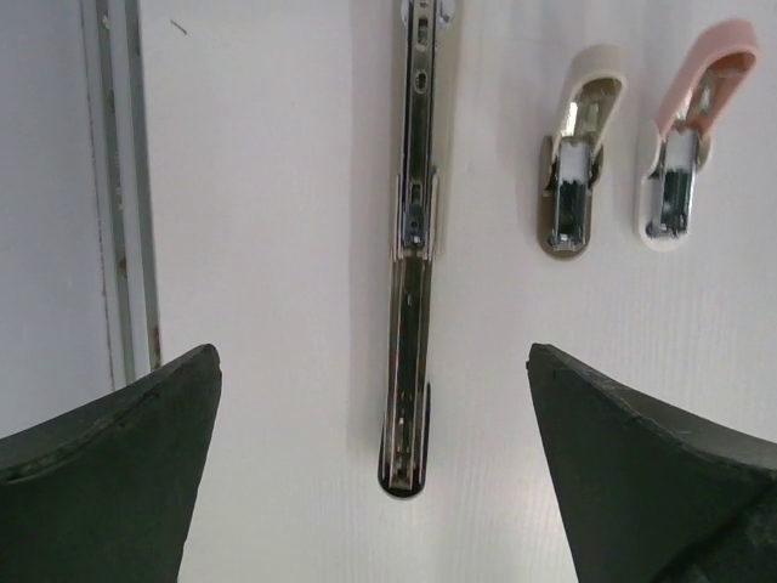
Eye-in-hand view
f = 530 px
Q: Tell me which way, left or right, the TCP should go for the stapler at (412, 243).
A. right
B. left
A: A
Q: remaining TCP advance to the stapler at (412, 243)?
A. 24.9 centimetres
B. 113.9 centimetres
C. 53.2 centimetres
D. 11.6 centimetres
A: D
